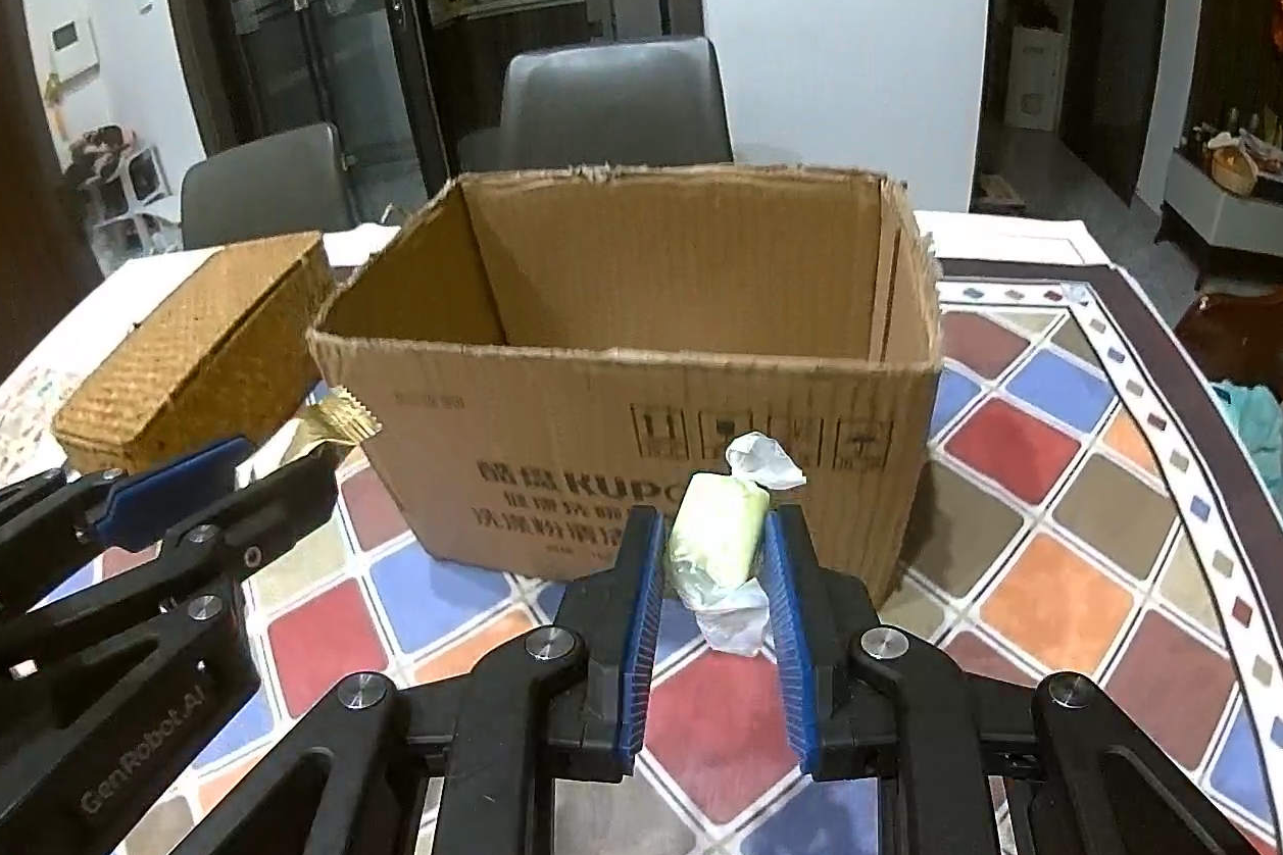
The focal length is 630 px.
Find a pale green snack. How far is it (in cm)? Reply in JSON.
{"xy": [712, 534], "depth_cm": 11.9}
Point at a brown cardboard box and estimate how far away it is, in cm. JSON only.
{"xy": [639, 275], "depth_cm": 33.9}
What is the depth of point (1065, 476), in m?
0.32
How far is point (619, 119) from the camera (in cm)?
97.6
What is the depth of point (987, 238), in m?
0.55
